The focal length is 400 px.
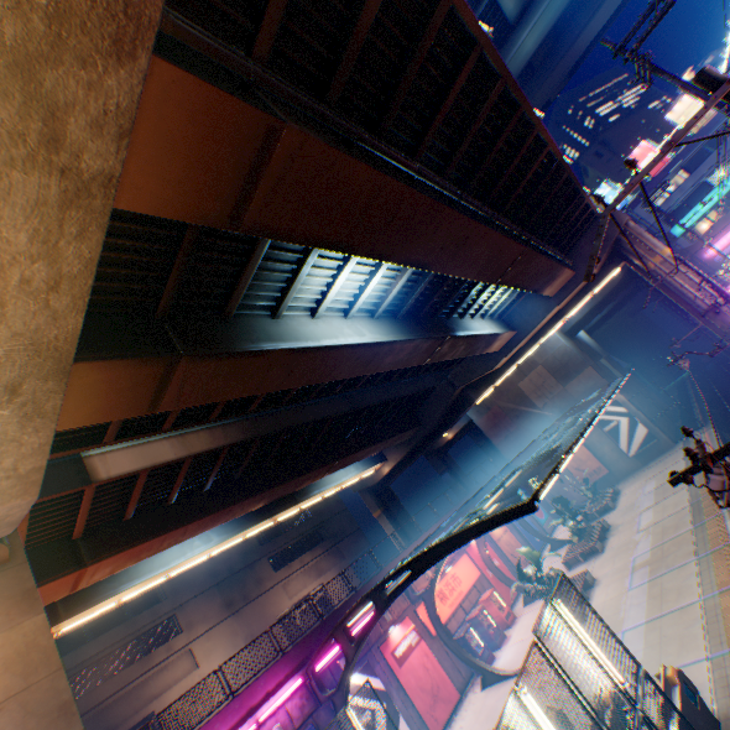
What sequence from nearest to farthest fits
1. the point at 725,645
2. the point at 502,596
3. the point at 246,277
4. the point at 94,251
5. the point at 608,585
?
1. the point at 94,251
2. the point at 246,277
3. the point at 725,645
4. the point at 608,585
5. the point at 502,596

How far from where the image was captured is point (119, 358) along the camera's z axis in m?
8.20

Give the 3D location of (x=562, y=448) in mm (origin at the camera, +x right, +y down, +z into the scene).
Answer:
(8079, 3424, 15949)

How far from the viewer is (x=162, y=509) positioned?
17.6 metres

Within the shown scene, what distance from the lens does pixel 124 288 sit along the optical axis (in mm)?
8900

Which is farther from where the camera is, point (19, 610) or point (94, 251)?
point (19, 610)

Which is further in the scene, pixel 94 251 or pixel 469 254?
pixel 469 254

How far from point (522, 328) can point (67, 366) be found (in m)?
27.7

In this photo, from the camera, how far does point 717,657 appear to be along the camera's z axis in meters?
11.0

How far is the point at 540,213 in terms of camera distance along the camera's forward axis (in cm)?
1992

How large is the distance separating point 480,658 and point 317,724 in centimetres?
951

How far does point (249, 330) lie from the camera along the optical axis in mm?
11260

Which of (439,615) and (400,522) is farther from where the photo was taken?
(400,522)

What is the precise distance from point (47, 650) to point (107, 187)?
11.9 meters

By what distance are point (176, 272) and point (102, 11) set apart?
560 centimetres

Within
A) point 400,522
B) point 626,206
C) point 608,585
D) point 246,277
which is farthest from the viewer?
point 626,206

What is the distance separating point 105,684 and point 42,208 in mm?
36987

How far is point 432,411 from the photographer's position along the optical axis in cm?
3385

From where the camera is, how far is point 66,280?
17.7 feet

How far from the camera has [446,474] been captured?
49.9 m

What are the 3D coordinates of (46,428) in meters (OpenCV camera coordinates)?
(-5.69, 1.15, 7.18)

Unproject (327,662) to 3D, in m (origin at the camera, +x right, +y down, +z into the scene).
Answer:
(-1.57, 12.57, 16.49)

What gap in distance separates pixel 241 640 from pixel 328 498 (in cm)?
1880
